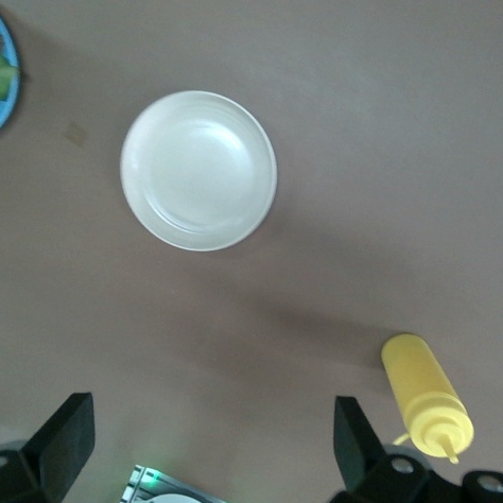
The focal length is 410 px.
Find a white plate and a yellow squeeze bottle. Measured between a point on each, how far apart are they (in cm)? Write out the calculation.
White plate: at (197, 158), depth ≈ 52.9 cm
Yellow squeeze bottle: at (436, 418), depth ≈ 40.9 cm
Difference across the image ≈ 38.4 cm
Depth difference = 52.9 − 40.9 = 12.0 cm
Total distance = √(difference across the image² + depth difference²) = √(38.4² + 12.0²) = 40.2 cm
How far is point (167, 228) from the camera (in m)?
0.55
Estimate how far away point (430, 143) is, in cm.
49.3
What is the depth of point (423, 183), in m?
0.51
